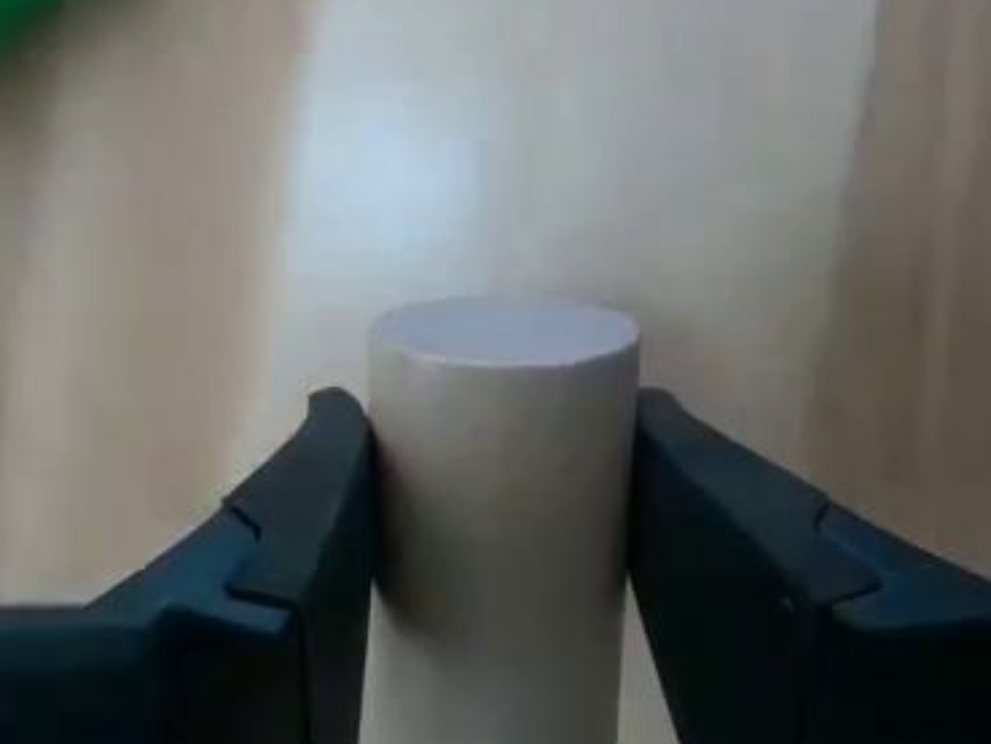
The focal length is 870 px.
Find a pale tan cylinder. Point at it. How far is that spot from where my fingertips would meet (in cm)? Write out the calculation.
Where the fingertips would meet: pixel (492, 439), depth ≈ 11.0 cm
Pale tan cylinder: pixel (500, 396), depth ≈ 8.2 cm
Forward = object depth - fingertip depth = 8.2 - 11.0 = -2.8 cm
Right of the fingertips ≈ -0.2 cm
Down from the fingertips ≈ -0.9 cm
Distance = sqrt(forward^2 + right^2 + down^2) = sqrt((-2.8)^2 + (-0.2)^2 + (-0.9)^2) = 2.9 cm
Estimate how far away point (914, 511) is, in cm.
12.7
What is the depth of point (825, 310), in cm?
12.8
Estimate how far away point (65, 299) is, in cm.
15.8
